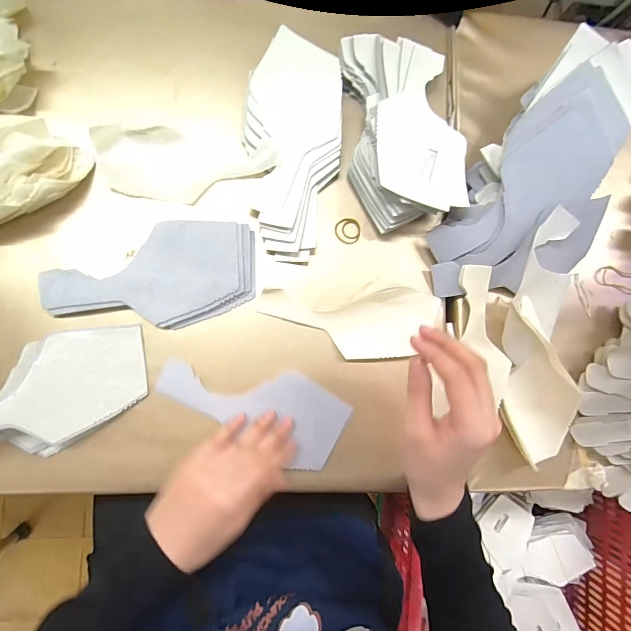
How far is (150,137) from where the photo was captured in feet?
1.210

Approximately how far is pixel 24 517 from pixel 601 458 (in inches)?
47.46

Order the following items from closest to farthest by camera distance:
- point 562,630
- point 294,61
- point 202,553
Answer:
point 202,553
point 294,61
point 562,630

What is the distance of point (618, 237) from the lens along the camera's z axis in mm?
427

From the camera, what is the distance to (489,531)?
665mm

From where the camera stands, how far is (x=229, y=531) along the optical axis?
0.309 meters

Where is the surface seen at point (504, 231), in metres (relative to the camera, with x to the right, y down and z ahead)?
(0.184, -0.081, 0.366)

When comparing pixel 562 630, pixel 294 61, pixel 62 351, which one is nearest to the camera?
pixel 62 351

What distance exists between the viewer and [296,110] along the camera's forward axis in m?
0.374

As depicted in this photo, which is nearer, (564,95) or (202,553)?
(202,553)

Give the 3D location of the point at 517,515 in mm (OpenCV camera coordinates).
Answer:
(358, 354, 668)

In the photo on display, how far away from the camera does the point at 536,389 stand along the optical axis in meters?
0.390

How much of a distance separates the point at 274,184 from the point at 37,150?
0.677ft

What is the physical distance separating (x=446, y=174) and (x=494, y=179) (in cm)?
4.9

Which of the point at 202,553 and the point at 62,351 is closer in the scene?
the point at 202,553

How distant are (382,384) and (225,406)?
0.156 m

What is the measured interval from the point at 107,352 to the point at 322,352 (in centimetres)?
20.2

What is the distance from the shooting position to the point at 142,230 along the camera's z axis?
0.364m

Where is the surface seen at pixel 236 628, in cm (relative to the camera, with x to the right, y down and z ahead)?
(-6.6, 25.9, 31.2)

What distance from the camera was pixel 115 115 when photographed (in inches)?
14.40

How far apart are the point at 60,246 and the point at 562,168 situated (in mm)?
479

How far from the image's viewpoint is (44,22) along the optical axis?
14.40 inches
